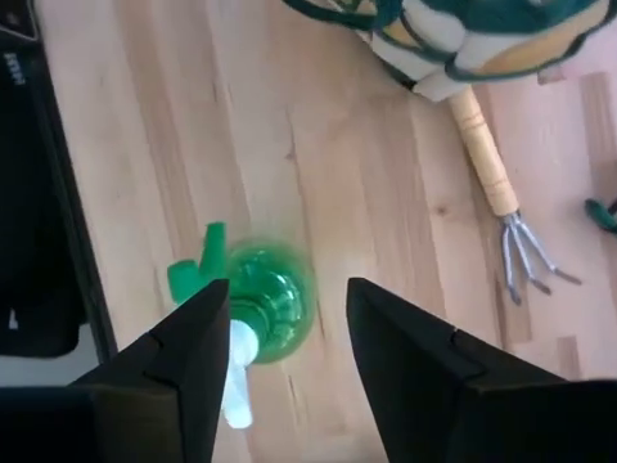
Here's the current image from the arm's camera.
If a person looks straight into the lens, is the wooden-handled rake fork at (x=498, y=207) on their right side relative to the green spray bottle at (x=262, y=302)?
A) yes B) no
B)
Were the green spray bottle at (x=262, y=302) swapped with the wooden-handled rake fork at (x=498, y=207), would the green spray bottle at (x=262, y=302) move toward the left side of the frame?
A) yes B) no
B)
